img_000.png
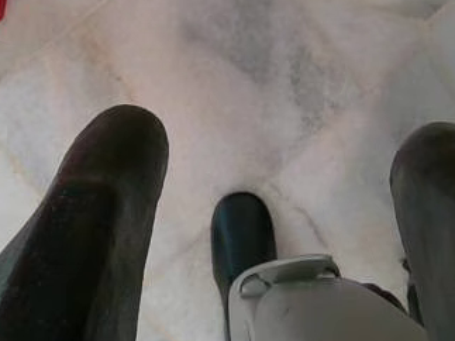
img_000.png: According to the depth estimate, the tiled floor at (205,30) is 64.6 cm from the camera.
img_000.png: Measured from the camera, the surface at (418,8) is 65.8 cm away.
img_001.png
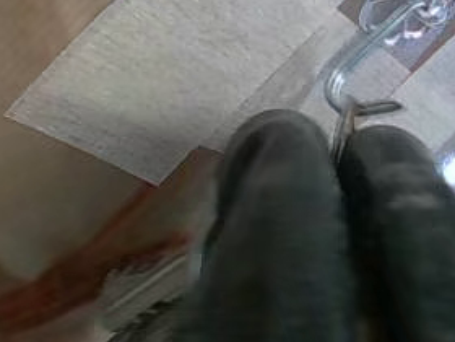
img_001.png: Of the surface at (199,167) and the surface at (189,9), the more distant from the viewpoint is the surface at (199,167).
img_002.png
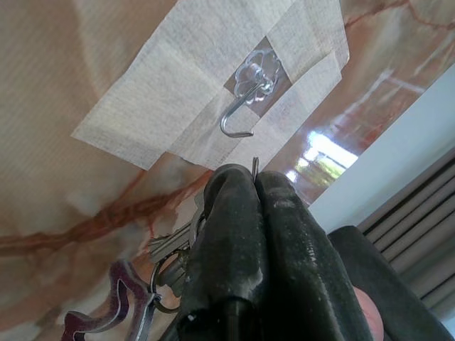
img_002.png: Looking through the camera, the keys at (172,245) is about 13.6 cm away.
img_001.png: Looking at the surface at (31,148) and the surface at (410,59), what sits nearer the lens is the surface at (31,148).
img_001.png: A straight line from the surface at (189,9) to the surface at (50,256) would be 5.4 cm long.
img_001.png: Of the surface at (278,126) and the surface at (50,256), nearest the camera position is the surface at (278,126).
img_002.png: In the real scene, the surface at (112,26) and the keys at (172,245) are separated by 9.6 cm, point to point.
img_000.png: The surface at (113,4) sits 64.0 cm from the camera.
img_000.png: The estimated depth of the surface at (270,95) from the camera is 65.2 cm.
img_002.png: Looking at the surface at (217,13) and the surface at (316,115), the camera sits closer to the surface at (217,13).
